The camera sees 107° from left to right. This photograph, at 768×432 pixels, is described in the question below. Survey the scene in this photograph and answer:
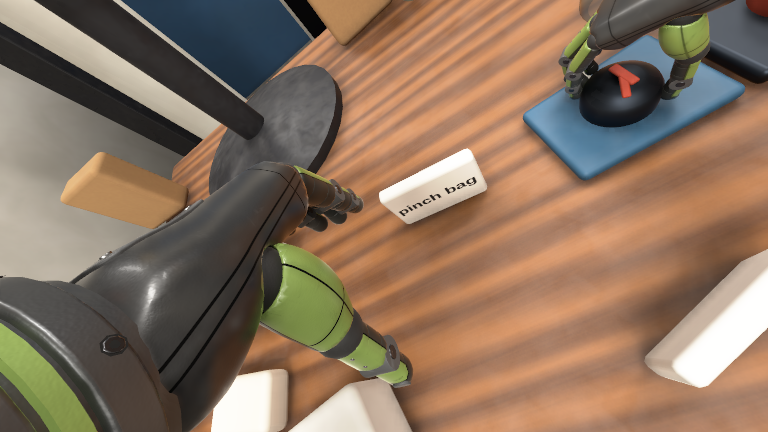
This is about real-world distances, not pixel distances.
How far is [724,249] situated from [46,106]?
3.535 metres

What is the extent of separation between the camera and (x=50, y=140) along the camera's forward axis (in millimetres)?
2060

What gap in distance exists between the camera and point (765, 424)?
222mm

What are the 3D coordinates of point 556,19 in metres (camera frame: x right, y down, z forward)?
(0.271, -0.309, 0.450)

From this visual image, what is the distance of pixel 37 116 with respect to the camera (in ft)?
6.794

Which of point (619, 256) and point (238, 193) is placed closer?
point (238, 193)

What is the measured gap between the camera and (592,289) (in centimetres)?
30.5

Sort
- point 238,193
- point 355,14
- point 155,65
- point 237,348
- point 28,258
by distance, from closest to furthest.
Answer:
point 237,348 < point 238,193 < point 155,65 < point 355,14 < point 28,258

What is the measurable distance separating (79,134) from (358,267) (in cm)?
304.6

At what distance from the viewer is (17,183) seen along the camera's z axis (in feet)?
5.837

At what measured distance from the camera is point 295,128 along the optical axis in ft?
2.039

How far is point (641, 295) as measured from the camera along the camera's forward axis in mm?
284

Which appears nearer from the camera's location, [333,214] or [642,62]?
[333,214]

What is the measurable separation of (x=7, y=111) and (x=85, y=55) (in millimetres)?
1467

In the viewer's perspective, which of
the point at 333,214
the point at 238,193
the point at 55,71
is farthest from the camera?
the point at 55,71

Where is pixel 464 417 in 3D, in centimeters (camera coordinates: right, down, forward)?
(9.0, 22.5, 31.9)

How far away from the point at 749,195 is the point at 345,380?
492 millimetres

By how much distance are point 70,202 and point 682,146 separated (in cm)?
119.4

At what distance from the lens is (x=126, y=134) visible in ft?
8.551

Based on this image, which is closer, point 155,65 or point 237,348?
point 237,348

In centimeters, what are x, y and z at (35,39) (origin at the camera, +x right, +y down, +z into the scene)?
(-140.4, -71.1, 115.4)

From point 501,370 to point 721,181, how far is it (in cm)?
29.3

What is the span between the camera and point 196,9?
2.221 meters
